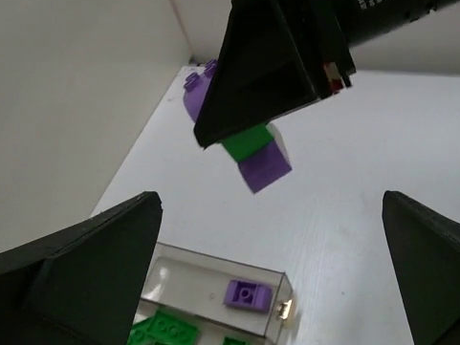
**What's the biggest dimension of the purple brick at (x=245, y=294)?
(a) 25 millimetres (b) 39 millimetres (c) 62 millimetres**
(c) 62 millimetres

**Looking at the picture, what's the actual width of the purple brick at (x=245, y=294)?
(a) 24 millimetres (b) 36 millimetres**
(b) 36 millimetres

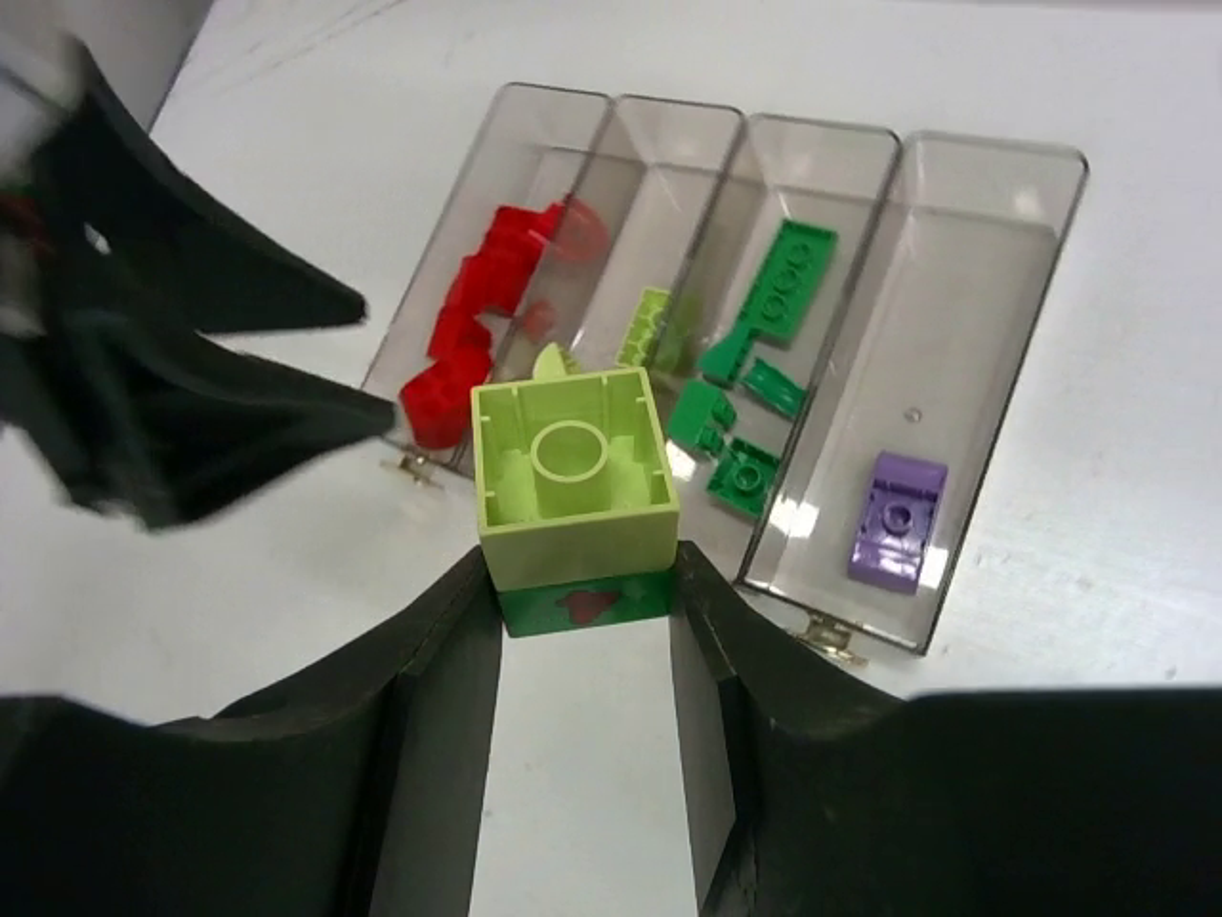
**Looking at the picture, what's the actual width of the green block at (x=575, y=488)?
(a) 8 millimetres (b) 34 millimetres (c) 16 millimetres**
(b) 34 millimetres

